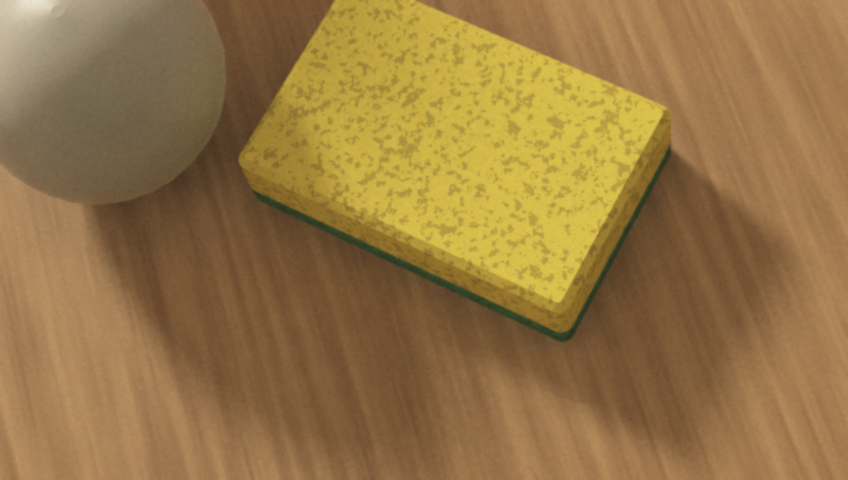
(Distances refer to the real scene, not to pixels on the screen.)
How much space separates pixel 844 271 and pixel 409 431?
4.61 inches

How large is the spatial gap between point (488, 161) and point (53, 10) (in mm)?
113

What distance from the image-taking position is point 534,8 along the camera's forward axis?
524 millimetres

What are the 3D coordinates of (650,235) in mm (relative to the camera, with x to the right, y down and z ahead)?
(58, -1, 495)

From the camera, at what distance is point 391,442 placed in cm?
48.2

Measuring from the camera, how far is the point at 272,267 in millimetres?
504

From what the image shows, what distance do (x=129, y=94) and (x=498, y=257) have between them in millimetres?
98

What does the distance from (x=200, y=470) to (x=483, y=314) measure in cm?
8.2

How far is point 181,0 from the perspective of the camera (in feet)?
1.57

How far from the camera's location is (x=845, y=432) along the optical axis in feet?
1.54

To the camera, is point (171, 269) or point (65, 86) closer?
point (65, 86)

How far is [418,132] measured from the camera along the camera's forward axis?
487 mm

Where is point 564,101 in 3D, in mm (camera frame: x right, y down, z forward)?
(36, -35, 486)

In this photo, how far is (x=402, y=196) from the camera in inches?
18.93

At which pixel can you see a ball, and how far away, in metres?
(106,94), 0.463 metres

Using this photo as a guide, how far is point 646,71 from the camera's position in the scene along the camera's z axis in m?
0.51
